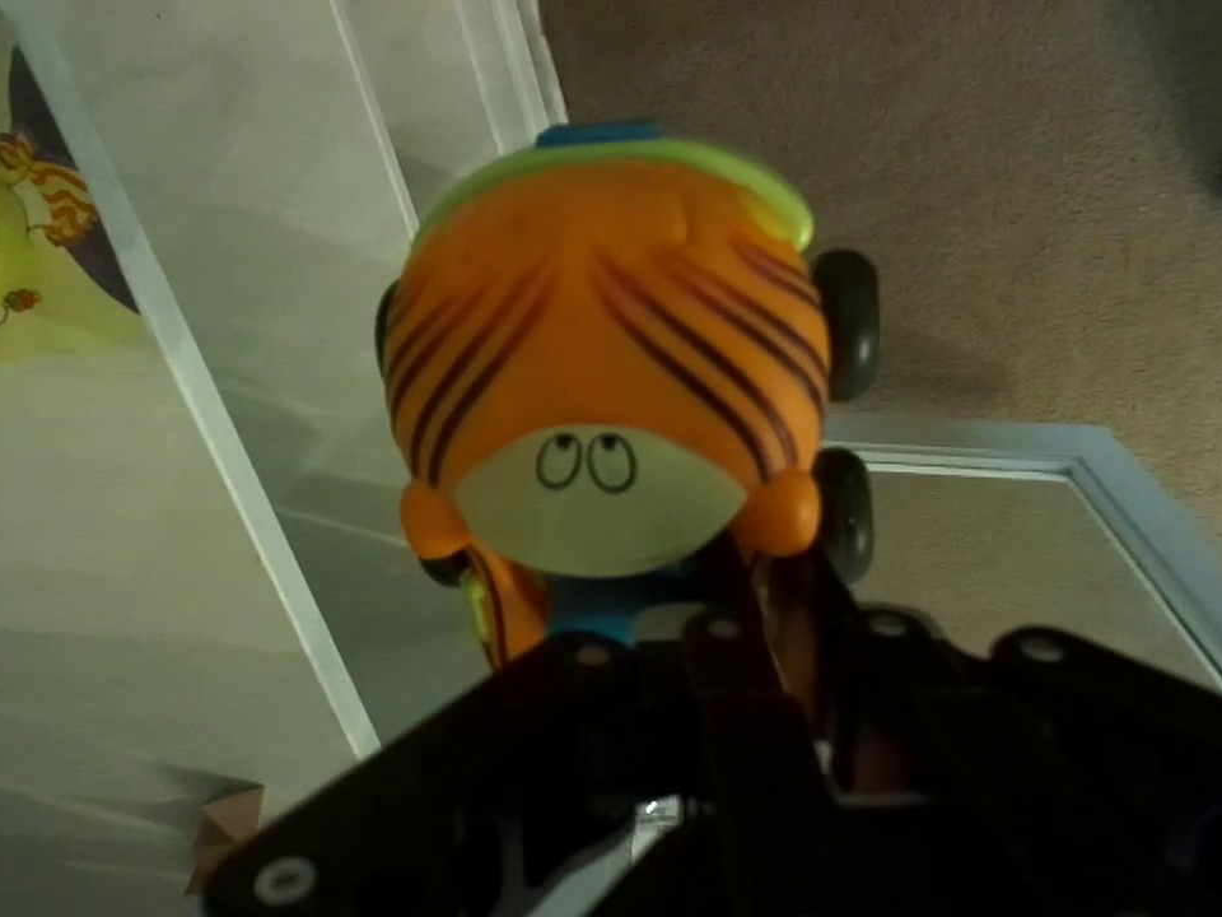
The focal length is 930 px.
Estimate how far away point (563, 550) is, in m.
0.146
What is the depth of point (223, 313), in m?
0.629
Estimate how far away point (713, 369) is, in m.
0.139
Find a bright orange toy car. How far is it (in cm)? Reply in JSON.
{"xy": [620, 345], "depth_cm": 14.0}
